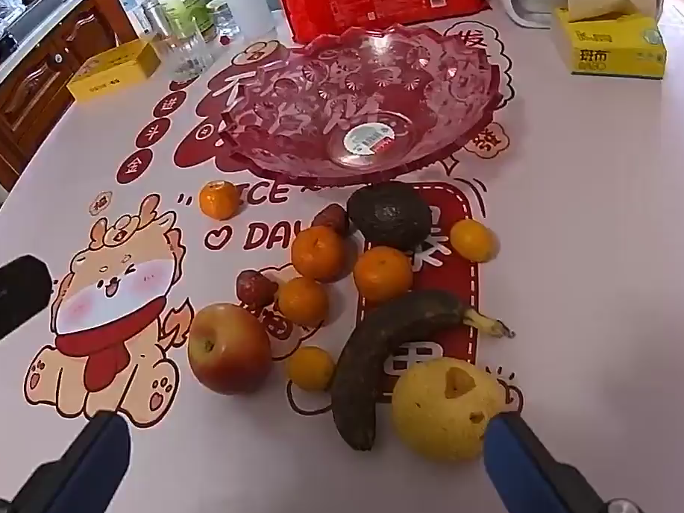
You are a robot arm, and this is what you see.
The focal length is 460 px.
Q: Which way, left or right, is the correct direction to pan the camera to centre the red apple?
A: Left.
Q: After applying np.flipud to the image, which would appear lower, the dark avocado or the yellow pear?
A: The dark avocado.
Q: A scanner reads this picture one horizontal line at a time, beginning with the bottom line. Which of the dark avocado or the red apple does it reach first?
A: The red apple.
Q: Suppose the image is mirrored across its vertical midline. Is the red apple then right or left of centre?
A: Right.
